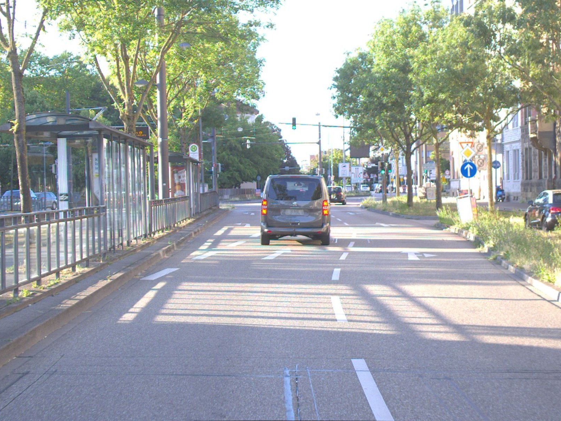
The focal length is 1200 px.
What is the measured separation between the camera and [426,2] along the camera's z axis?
57.5 m

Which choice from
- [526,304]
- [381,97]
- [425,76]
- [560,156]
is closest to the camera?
[526,304]

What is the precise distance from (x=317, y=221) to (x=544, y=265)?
11934mm

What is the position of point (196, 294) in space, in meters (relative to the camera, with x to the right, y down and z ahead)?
(-1.17, 1.17, 16.71)

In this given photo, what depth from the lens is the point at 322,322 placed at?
13531 mm

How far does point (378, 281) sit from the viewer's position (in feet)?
62.7

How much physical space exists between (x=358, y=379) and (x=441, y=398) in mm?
976

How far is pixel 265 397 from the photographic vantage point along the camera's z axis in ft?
28.5

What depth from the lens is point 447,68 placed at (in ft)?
149

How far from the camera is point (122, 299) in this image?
16.0 m

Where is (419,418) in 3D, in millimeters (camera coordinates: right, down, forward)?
(942, 1392, 8127)

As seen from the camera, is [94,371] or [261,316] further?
[261,316]

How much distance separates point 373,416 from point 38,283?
856 cm

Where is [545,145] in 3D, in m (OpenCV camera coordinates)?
(15.81, -3.87, 71.70)

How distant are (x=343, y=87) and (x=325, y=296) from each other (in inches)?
2020

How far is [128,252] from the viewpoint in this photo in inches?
906

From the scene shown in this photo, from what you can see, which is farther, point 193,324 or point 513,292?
point 513,292

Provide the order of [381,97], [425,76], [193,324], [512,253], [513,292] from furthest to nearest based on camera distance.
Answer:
[381,97] → [425,76] → [512,253] → [513,292] → [193,324]

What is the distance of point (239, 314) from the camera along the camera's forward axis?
1416cm

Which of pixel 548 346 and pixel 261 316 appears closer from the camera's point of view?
pixel 548 346

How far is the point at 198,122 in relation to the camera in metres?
56.9

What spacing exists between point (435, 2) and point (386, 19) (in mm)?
11999

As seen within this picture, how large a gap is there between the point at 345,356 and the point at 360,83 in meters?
56.5
